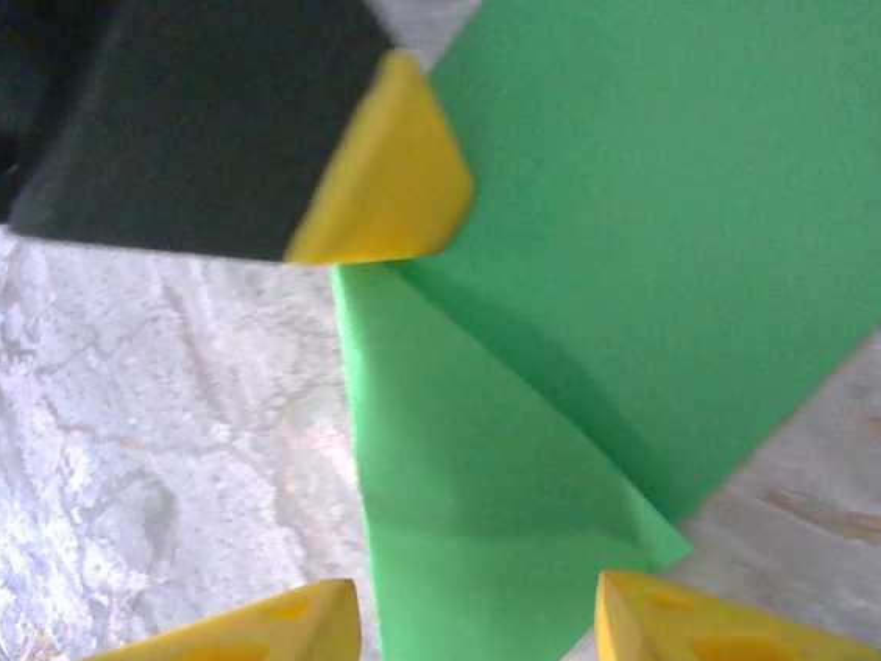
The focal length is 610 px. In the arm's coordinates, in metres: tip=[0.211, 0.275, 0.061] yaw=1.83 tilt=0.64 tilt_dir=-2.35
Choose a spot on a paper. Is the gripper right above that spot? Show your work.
Paper: at (485, 546)
Going straight down, the gripper lands at: (545, 555)
Offset right in the picture ~ -0.013 m
Offset up in the picture ~ 0.002 m
Picture right, in the arm's axes = (cos(yaw), sin(yaw)) = (cos(1.83), sin(1.83)) = (-0.256, 0.967)
Picture up, in the arm's axes = (-sin(yaw), cos(yaw)) = (-0.967, -0.256)
Move = offset right * picture right + offset up * picture up = -0.013 * (-0.256, 0.967) + 0.002 * (-0.967, -0.256) = (0.001, -0.013) m
Goal = tip + move = (0.211, 0.275) + (0.001, -0.013) = (0.212, 0.262) m
Length of the move = sqrt(0.001**2 + (-0.013)**2) = 0.013 m
Lined up (within 0.02 m)? 0.013 < 0.02, so yes
